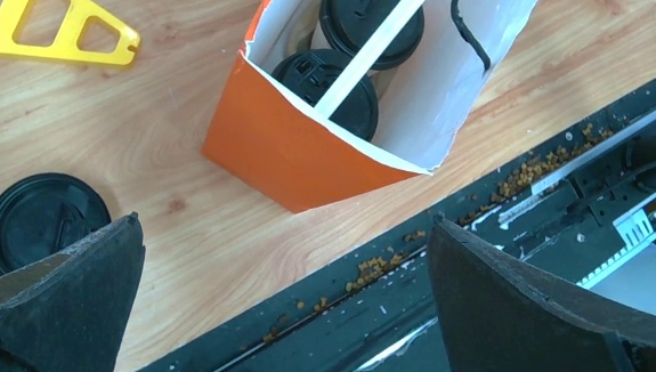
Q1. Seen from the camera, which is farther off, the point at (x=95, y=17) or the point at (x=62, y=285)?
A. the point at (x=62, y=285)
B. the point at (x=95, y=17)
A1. B

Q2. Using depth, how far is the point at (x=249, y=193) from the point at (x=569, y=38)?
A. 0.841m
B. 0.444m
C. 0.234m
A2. B

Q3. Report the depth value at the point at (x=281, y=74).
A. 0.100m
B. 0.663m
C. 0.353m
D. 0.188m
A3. C

